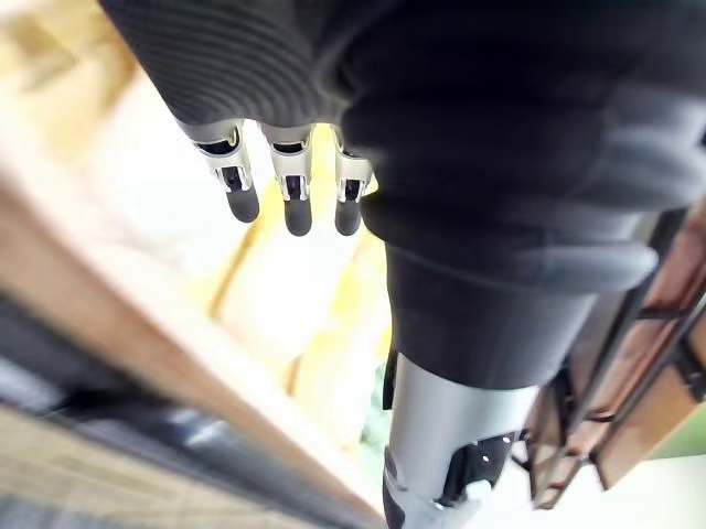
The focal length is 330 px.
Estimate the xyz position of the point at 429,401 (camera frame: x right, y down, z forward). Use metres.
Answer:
(0.016, 0.029, 0.078)

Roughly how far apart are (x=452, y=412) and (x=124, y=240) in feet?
0.403

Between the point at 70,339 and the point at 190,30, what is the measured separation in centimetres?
13.2

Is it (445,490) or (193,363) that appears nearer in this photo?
(445,490)

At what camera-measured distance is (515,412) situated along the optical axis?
7.5 centimetres

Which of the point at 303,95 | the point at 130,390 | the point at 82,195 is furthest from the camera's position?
the point at 130,390

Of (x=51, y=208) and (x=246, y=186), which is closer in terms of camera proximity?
(x=51, y=208)

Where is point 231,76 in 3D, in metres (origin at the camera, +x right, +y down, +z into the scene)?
(-0.029, -0.045, 0.075)

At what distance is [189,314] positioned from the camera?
0.142 metres

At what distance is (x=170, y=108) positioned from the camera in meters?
0.092

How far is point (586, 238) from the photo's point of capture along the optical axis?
53 millimetres

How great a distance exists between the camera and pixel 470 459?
8.2 centimetres

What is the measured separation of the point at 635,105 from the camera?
0.142ft

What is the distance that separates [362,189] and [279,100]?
0.077 meters

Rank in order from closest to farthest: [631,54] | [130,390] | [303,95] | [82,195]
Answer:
[631,54], [303,95], [82,195], [130,390]

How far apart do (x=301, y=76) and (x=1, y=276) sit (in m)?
0.121

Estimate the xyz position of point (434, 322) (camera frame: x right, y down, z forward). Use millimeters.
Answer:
(15, 9, 69)

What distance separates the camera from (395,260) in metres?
0.069

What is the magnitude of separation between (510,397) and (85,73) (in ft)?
0.584

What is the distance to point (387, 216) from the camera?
0.062 metres

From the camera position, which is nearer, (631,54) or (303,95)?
(631,54)

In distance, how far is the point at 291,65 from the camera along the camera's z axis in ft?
0.219

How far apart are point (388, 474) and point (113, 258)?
0.116 meters
